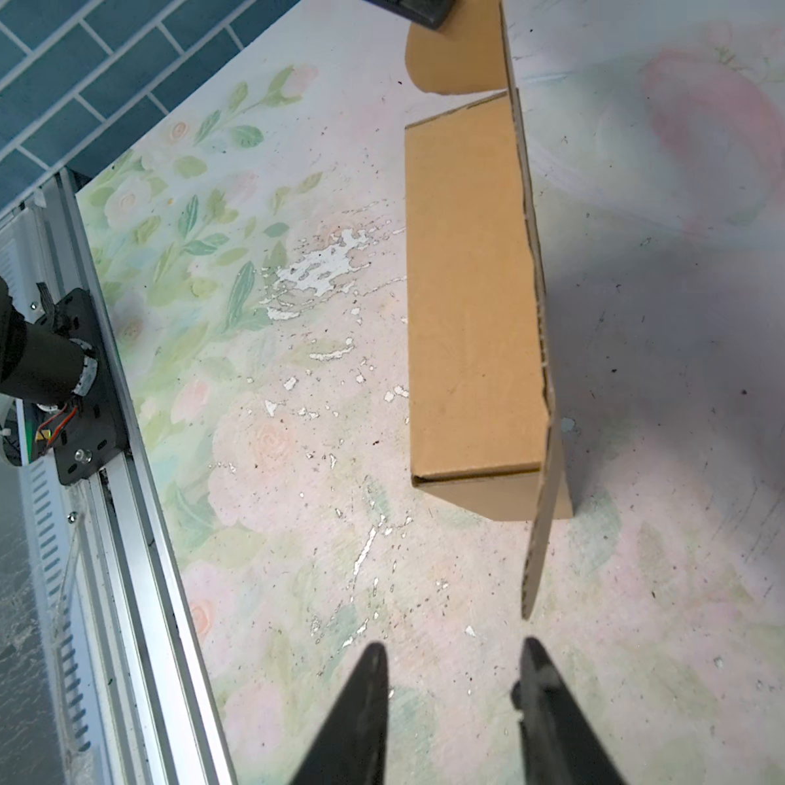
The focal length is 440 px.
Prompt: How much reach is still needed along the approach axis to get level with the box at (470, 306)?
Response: 3.8 in ahead.

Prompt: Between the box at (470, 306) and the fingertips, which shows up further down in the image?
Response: The fingertips are further down in the image.

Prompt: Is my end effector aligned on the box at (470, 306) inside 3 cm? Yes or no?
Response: No

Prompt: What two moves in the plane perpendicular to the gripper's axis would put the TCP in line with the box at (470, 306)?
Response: Move the gripper 0.4 in right and 1.9 in up.

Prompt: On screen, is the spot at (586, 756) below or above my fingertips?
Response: In the photo, the spot at (586, 756) is below the fingertips.

